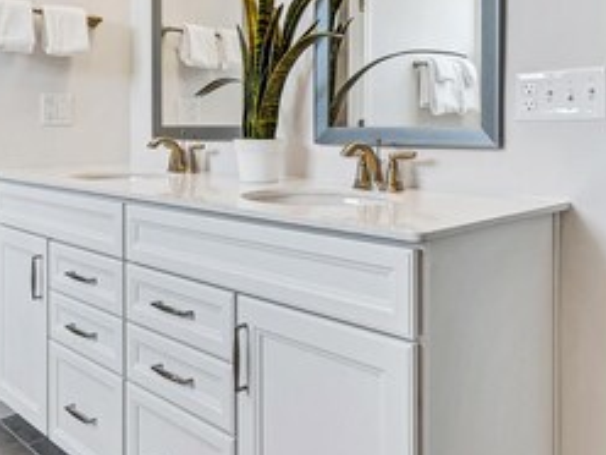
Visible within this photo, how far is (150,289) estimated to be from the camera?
1.60 metres

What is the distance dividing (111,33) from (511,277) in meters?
1.96

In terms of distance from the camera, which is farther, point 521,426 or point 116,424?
point 116,424

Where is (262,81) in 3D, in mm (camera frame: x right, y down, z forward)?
(-116, -435, 1867)

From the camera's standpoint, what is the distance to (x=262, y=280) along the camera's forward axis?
1.30 meters

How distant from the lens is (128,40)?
2.62 m

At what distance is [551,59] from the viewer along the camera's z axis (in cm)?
139

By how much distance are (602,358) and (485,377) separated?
343 millimetres

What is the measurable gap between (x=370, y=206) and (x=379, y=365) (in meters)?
0.37

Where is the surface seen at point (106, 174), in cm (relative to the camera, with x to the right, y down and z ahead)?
(-68, -19, 225)

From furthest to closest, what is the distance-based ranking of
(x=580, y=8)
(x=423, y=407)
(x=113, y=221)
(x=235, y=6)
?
(x=235, y=6)
(x=113, y=221)
(x=580, y=8)
(x=423, y=407)

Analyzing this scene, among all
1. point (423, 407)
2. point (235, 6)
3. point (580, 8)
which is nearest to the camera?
point (423, 407)

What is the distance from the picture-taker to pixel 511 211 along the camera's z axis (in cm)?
123

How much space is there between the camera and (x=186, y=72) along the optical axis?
239 centimetres

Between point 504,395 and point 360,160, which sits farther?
point 360,160

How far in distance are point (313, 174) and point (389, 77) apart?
1.27 feet

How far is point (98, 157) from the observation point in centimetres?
260

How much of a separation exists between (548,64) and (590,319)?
56 centimetres

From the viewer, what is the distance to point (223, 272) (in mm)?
1391

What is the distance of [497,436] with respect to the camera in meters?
1.26

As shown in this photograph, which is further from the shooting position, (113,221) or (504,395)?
(113,221)

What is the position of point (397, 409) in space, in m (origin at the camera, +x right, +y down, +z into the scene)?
(0.16, 0.29, 1.10)

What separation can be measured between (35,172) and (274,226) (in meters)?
1.40
